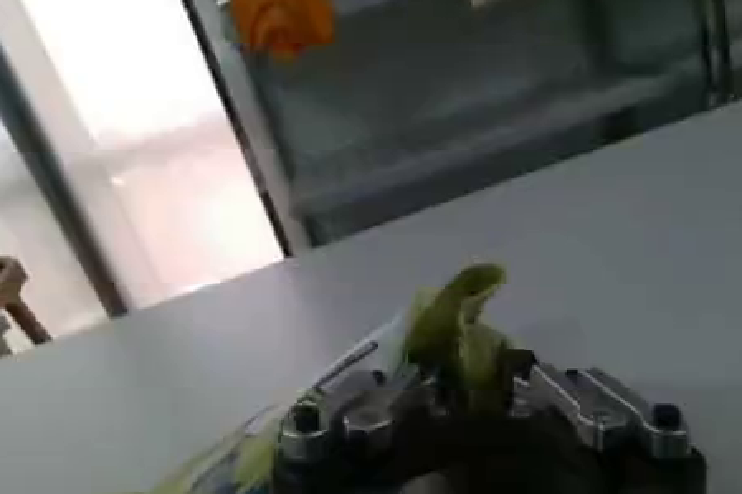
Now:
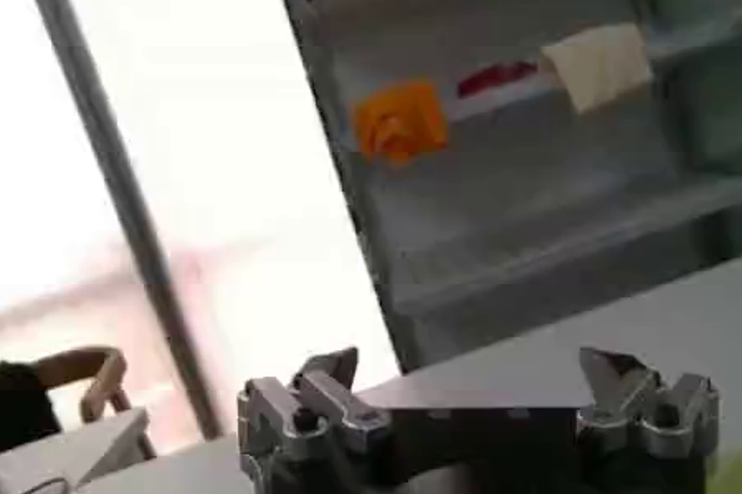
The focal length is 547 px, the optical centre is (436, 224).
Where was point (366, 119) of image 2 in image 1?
[245, 9]
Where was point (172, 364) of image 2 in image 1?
[82, 272]
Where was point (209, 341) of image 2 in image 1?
[118, 248]
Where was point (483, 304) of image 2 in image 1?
[393, 207]
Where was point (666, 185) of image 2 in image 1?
[573, 86]
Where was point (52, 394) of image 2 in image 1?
out of view
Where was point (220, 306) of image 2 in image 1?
[127, 213]
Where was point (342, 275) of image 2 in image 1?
hidden
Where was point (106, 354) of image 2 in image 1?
[2, 265]
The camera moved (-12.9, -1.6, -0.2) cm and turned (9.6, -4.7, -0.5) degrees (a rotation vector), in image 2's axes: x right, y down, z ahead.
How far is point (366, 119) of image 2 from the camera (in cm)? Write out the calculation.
Same point in image 1: (245, 9)
Lens distortion: small
Without the rotation = (245, 9) rotated by (-9.6, 4.7, 0.5) degrees = (303, 112)
Shift in x = 303 - 366 = -63 px
Pixels from centre = 303 - 436 = -133 px
Depth = (focal length * move right - pixels from centre * move ahead) / shift = (547 * (-12.9) - (-133) * (-0.2)) / (-63) = (-7056.3 - 26.6) / (-63) = -7082.9 / (-63) = 112.4 cm
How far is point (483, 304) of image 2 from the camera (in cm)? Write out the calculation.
Same point in image 1: (393, 207)
Lens distortion: small
Without the rotation = (393, 207) rotated by (-9.6, 4.7, 0.5) degrees = (438, 299)
Shift in x = 438 - 483 = -45 px
Pixels from centre = 438 - 436 = 2 px
Depth = (focal length * move right - pixels from centre * move ahead) / shift = (547 * (-12.9) - 2 * (-0.2)) / (-45) = (-7056.3 - (-0.4)) / (-45) = -7055.9 / (-45) = 156.8 cm
